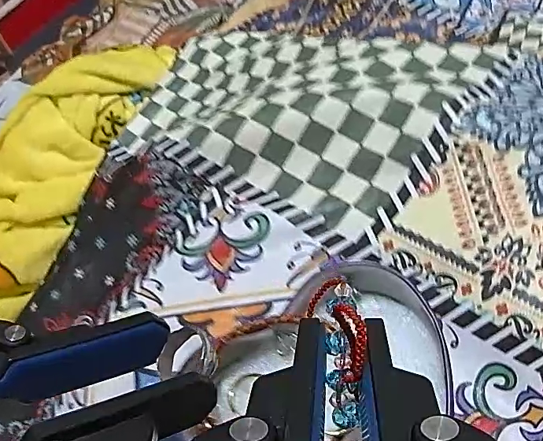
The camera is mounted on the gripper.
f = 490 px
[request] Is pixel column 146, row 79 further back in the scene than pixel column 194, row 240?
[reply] Yes
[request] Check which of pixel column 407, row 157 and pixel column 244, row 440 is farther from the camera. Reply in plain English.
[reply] Measured from the camera, the farther of pixel column 407, row 157 and pixel column 244, row 440 is pixel column 407, row 157.
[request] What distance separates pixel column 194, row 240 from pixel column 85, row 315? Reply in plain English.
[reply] The distance from pixel column 194, row 240 to pixel column 85, row 315 is 8.1 centimeters.
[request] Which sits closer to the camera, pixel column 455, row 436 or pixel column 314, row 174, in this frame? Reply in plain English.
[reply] Of pixel column 314, row 174 and pixel column 455, row 436, the one nearer the lens is pixel column 455, row 436.
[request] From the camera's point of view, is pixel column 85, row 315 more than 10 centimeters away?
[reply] Yes
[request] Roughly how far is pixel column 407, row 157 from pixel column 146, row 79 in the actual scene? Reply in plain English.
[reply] The Euclidean distance from pixel column 407, row 157 to pixel column 146, row 79 measures 32.7 centimeters.
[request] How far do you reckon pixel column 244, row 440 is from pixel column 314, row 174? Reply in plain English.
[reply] The segment joining pixel column 244, row 440 and pixel column 314, row 174 has a length of 17.8 centimeters.
